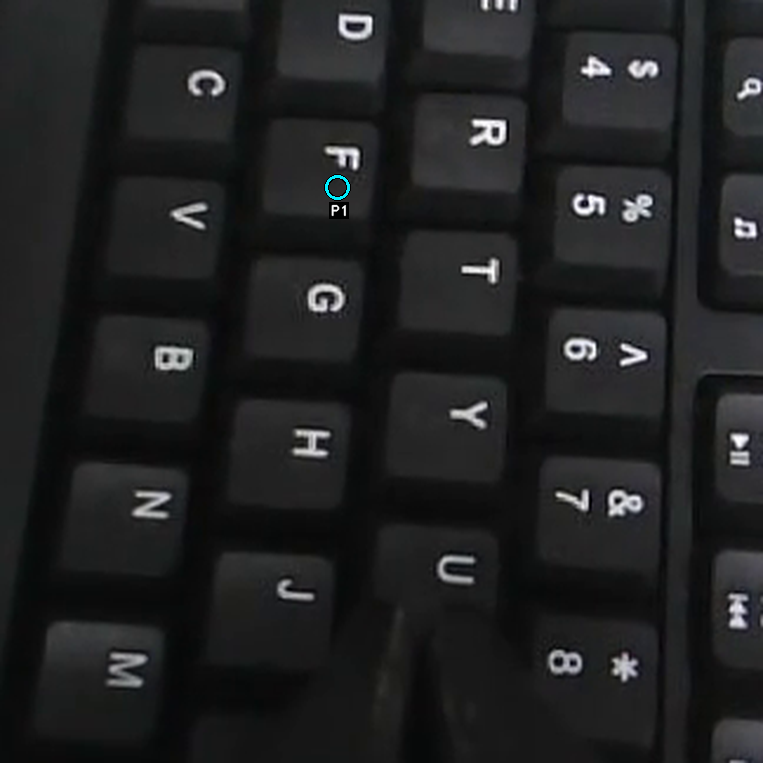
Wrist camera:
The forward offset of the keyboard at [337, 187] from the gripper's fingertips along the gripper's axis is 5.1 cm.
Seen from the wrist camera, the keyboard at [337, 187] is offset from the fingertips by 0.9 cm to the left.
